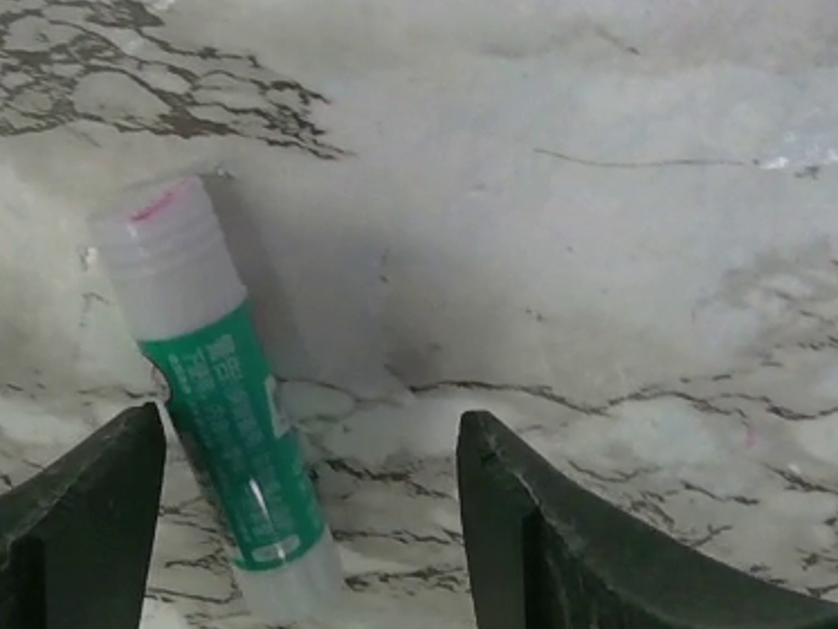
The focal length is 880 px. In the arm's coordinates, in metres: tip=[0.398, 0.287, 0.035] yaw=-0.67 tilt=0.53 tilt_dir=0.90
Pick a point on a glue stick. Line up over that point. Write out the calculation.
Glue stick: at (225, 412)
Going straight down, the gripper lands at: (310, 390)
Gap right in the picture ≈ -0.014 m
Gap up in the picture ≈ 0.004 m
Picture right, in the arm's axes = (cos(yaw), sin(yaw)) = (cos(-0.67), sin(-0.67)) = (0.784, -0.621)
Picture up, in the arm's axes = (-sin(yaw), cos(yaw)) = (0.621, 0.784)
Move = gap right * picture right + gap up * picture up = -0.014 * (0.784, -0.621) + 0.004 * (0.621, 0.784) = (-0.008, 0.012) m
Goal = tip + move = (0.398, 0.287) + (-0.008, 0.012) = (0.390, 0.299) m
Distance to move = sqrt((-0.008)^2 + 0.012^2) = 0.014 m
Lined up before moving (within 0.02 m)? 0.014 < 0.02, so yes
